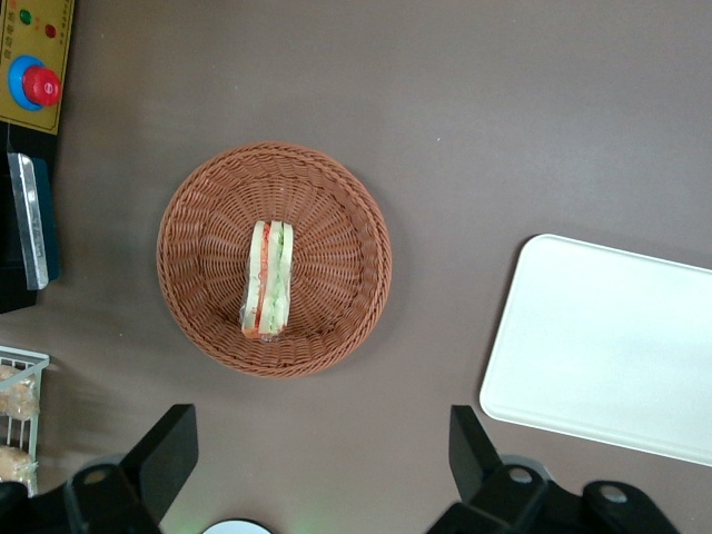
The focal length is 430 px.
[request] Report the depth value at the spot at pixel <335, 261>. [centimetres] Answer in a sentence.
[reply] From the lens, the spot at pixel <335, 261> is about 56.8 cm away.
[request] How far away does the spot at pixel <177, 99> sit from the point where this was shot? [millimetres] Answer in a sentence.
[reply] Looking through the camera, the spot at pixel <177, 99> is about 556 mm away.
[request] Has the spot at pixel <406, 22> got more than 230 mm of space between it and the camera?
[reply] yes
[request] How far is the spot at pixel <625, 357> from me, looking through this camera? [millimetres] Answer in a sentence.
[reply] Looking through the camera, the spot at pixel <625, 357> is about 586 mm away.
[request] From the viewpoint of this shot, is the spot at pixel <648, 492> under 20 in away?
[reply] no
